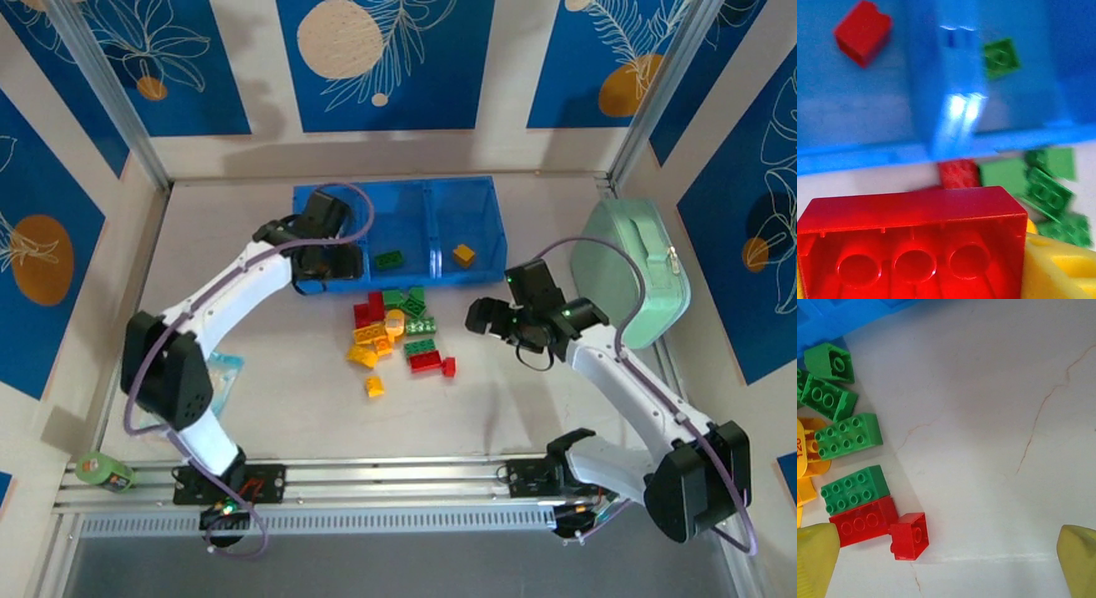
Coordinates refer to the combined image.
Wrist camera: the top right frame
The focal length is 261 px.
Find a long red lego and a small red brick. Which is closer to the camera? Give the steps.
Long red lego: at (910, 243), depth ≈ 6.9 cm
Small red brick: at (863, 32), depth ≈ 21.1 cm
Compare the depths: 6.9 < 21.1
Closer: long red lego
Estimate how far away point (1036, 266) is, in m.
0.068
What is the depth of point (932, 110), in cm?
16.7
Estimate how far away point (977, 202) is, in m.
0.077
